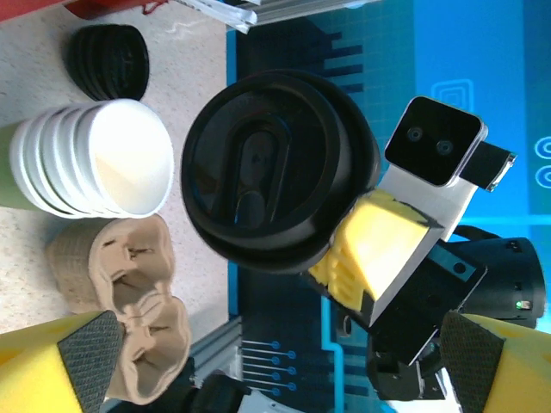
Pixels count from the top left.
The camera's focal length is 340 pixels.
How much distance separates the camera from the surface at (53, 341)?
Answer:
approx. 70 mm
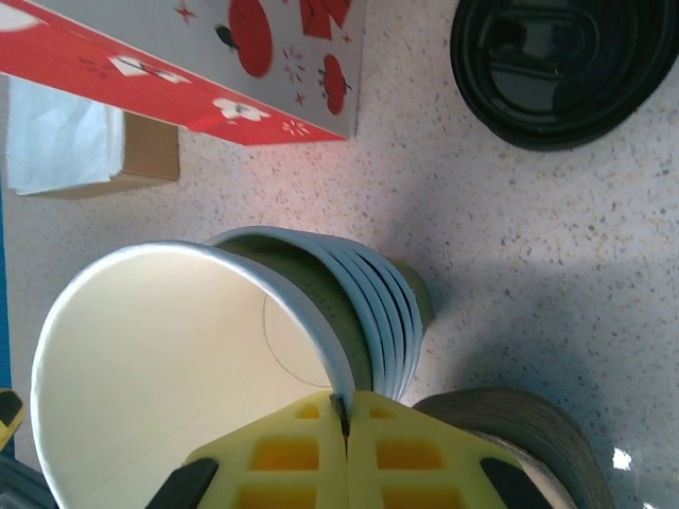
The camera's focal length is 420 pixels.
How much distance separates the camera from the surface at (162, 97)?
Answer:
approx. 255 mm
